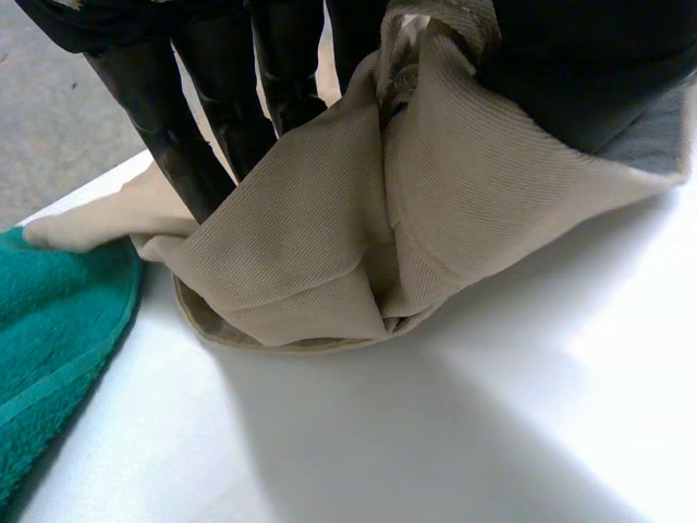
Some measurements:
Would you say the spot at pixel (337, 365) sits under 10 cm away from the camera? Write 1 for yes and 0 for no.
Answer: 0
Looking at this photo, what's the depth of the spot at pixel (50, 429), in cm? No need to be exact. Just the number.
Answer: 16
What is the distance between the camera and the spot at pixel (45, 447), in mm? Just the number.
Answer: 154
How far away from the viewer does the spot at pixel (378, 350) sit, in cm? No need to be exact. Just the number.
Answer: 15
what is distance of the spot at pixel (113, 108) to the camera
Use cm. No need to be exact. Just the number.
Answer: 54
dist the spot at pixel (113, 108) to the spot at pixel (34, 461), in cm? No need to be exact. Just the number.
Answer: 51
